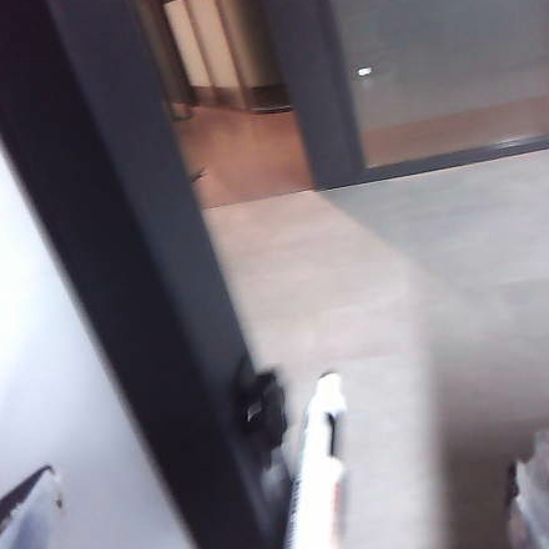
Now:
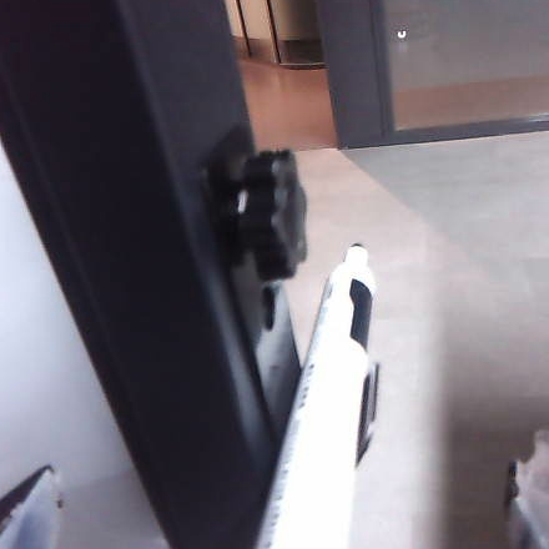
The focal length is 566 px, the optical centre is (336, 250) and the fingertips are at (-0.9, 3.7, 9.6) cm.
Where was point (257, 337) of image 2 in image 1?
[262, 476]
